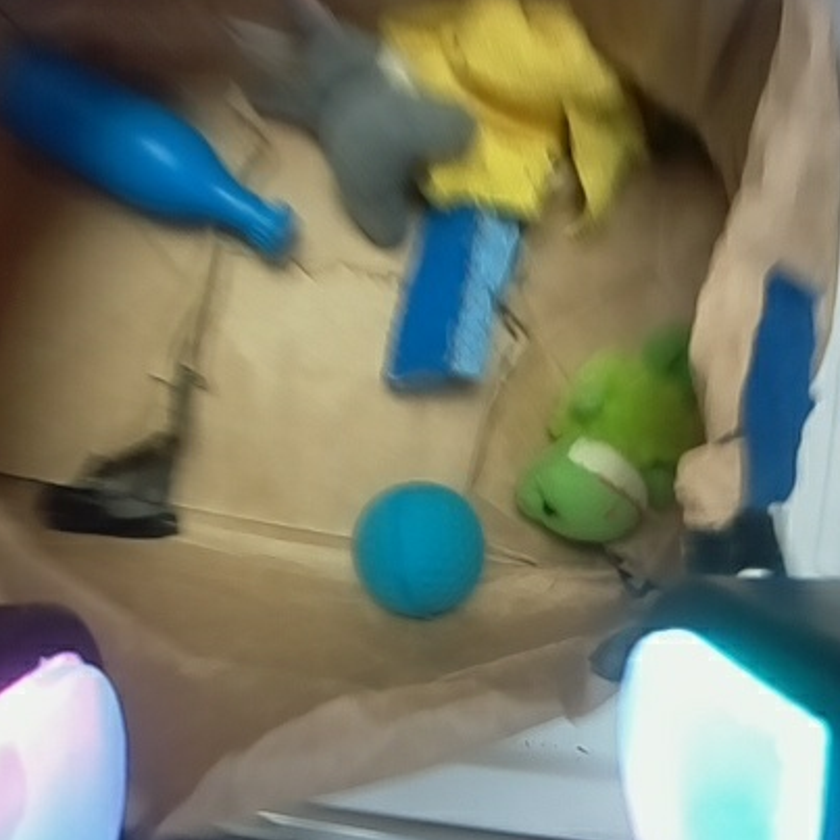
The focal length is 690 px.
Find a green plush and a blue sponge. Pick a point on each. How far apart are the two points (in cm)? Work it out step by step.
Green plush: pixel (628, 415), depth ≈ 20.6 cm
Blue sponge: pixel (461, 274), depth ≈ 21.3 cm
Difference in the image plane ≈ 6.6 cm
Depth difference = 21.3 − 20.6 = 0.7 cm
Distance = √(difference in the image plane² + depth difference²) = √(6.6² + 0.7²) = 6.6 cm
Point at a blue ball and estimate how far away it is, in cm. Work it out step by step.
Position in the image: (420, 545)
Edge pixels: (418, 484), (418, 618)
Size in pixels = 618 − 484 = 134 px
Physical size ≈ 4.0 cm
Depth = focal length × physical size / size in pixels = 690 × 4.0 / 134 = 20.6 cm
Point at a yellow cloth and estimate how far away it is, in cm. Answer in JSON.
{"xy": [511, 59], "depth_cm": 19.3}
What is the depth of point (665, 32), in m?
0.17
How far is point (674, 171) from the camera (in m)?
0.24
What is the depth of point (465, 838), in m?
0.23
